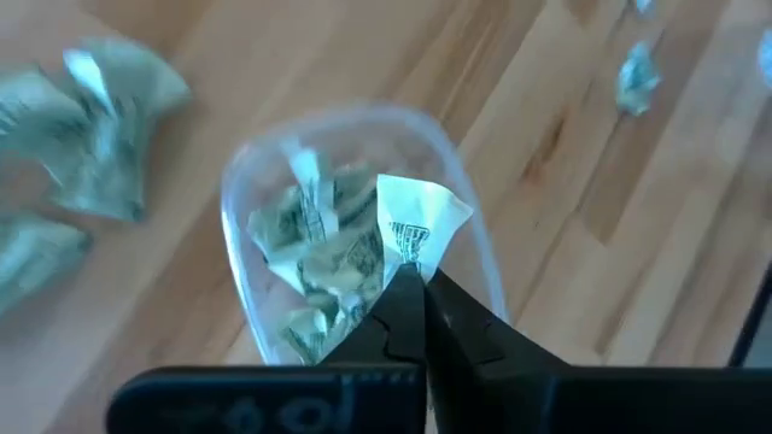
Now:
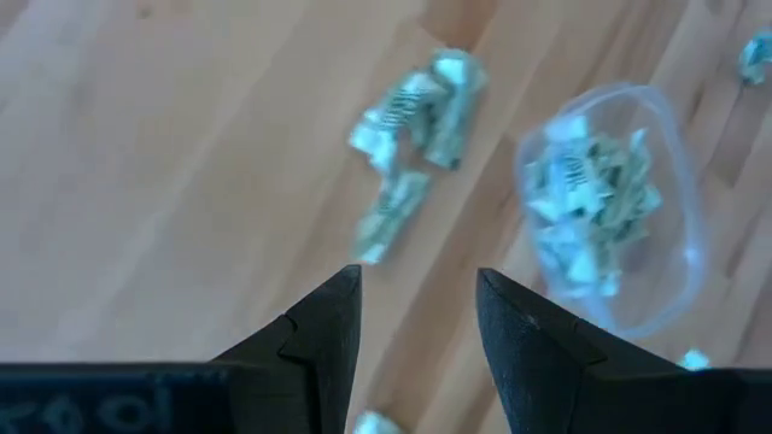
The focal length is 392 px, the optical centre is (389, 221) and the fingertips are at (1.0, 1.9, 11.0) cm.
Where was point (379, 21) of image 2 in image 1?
out of view
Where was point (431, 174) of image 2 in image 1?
[90, 228]
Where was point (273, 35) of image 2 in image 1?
out of view
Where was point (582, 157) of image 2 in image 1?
[321, 209]
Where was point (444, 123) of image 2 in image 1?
[90, 154]
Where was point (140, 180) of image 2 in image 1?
out of view
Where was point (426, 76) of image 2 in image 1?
[39, 81]
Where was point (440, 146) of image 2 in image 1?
[87, 187]
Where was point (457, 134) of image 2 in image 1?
[120, 171]
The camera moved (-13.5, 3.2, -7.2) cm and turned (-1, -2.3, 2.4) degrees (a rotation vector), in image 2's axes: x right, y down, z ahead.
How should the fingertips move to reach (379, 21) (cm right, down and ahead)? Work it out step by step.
Same point in image 1: out of view, so can't triangulate
Depth ≈ 21.2 cm
Right of the camera = (x − centre x) × depth / focal length = (379 − 389) × 21.2 / 392 = -0.5 cm
Down from the camera = (y − centre y) × depth / focal length = (21 − 221) × 21.2 / 392 = -10.8 cm
Offset = (right, down, depth) − fingertips = (-0.5, -10.8, 21.2) − (1.0, 1.9, 11.0) = (-1.5, -12.7, 10.2) cm
Between the fingers? no
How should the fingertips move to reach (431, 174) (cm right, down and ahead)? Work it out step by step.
Same point in image 1: (90, 228)
Lens distortion: small
Corrected for the turn = (90, 228) rotated by (1, 2.3, -2.4) degrees = (115, 233)
Shift in x = 115 − 431 = -316 px
Pixels from centre = 115 − 389 = -274 px
Depth = (focal length × move right − pixels from centre × move ahead) / shift = (392 × (-13.5) − (-274) × (-7.2)) / (-316) = (-5292 − 1972.8) / (-316) = -7264.8 / (-316) = 23.0 cm
Right of the camera = (x − centre x) × depth / focal length = (431 − 389) × 23.0 / 392 = 2.5 cm
Down from the camera = (y − centre y) × depth / focal length = (174 − 221) × 23.0 / 392 = -2.8 cm
Offset = (right, down, depth) − fingertips = (2.5, -2.8, 23.0) − (1.0, 1.9, 11.0) = (1.5, -4.7, 12.0) cm
Between the fingers? no
